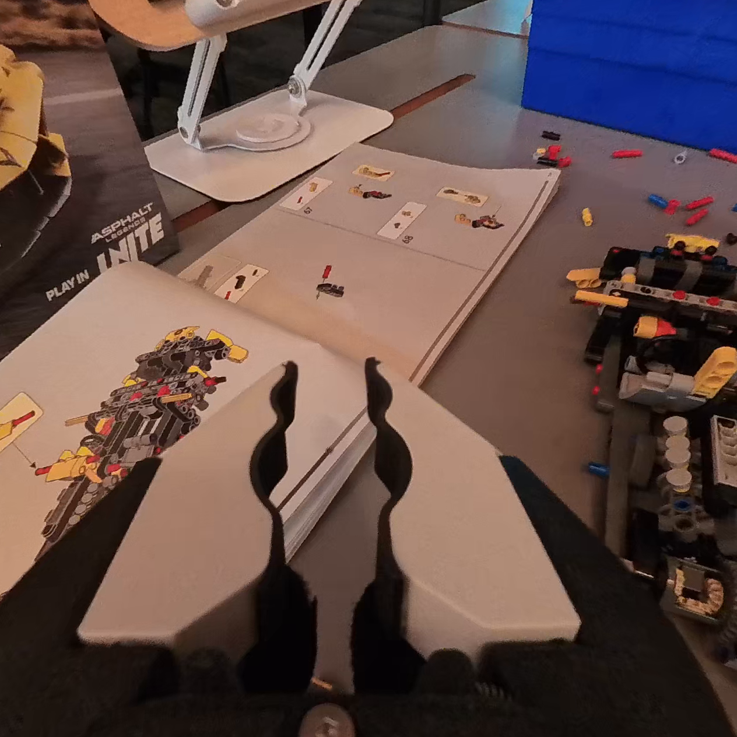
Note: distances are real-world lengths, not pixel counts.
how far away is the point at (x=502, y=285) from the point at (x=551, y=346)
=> 6.1 cm
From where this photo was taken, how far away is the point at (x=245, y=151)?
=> 46.0 cm
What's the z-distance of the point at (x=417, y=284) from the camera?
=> 31.9 cm
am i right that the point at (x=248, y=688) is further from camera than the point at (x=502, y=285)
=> no
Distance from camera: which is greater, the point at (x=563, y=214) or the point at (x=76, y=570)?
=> the point at (x=563, y=214)
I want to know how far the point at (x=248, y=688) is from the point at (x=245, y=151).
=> 44.7 cm
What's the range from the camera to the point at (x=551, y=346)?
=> 28.3 cm
